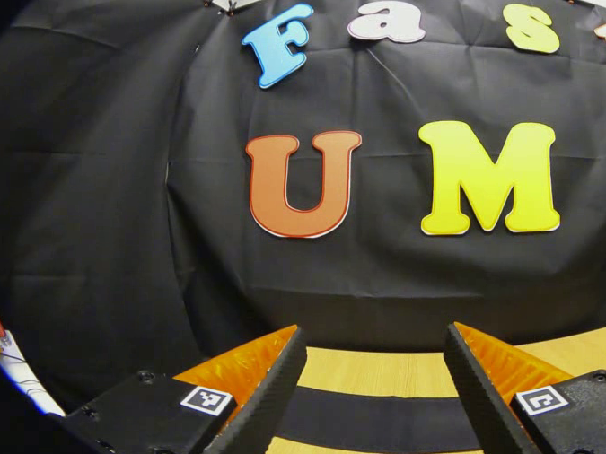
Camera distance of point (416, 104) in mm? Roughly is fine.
591

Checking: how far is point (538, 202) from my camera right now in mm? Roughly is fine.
501

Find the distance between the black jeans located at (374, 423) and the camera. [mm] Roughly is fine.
343

